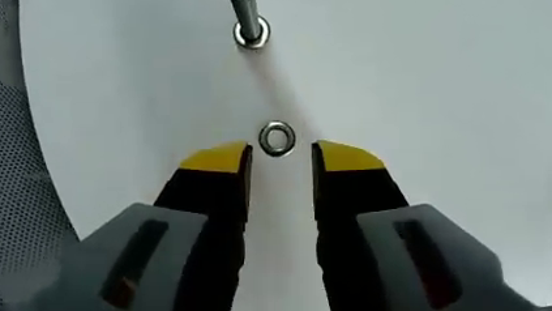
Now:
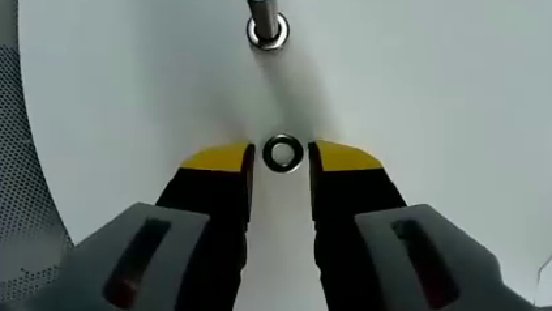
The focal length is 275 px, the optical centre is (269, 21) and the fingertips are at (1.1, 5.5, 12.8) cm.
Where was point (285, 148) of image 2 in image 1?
[279, 134]
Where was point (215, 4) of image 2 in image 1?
[203, 14]
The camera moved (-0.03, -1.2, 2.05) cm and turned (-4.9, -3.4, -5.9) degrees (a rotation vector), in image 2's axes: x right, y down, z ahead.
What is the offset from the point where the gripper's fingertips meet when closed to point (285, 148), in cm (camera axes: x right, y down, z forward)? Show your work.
Match in image 1: (279, 134)
Lens distortion: small
With the camera's turn undone = (279, 134) rotated by (4.9, 3.4, 5.9) degrees = (285, 109)
Parallax in y = 109 − 148 = -39 px
Pixels from centre = 109 − 21 = 88 px
Depth = (focal length × move down − pixels from centre × move ahead) / parallax = (275 × (-1.2) − 88 × 2.05) / (-39) = (-330 − 180.4) / (-39) = -510.4 / (-39) = 13.1 cm
Right of the camera ≈ 0.8 cm
Down from the camera ≈ 6.5 cm
Offset = (right, down, depth) − fingertips = (0.8, 6.5, 13.1) − (1.1, 5.5, 12.8) = (-0.3, 1.0, 0.3) cm
Between the fingers? maybe
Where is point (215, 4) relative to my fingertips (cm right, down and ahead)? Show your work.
Match in image 1: (203, 14)
Lens distortion: small
With the camera's turn undone = (203, 14) rotated by (4.9, 3.4, 5.9) degrees = (222, -15)
Parallax in y = -15 − 4 = -19 px
Pixels from centre = -15 − 21 = -36 px
Depth = (focal length × move down − pixels from centre × move ahead) / parallax = (275 × (-1.2) − (-36) × 2.05) / (-19) = (-330 − (-73.8)) / (-19) = -256.2 / (-19) = 13.5 cm
Right of the camera = (x − centre x) × depth / focal length = (215 − 269) × 13.5 / 275 = -2.7 cm
Down from the camera = (y − centre y) × depth / focal length = (4 − 21) × 13.5 / 275 = -0.8 cm
Offset = (right, down, depth) − fingertips = (-2.7, -0.8, 13.5) − (1.1, 5.5, 12.8) = (-3.8, -6.3, 0.7) cm
Between the fingers? no
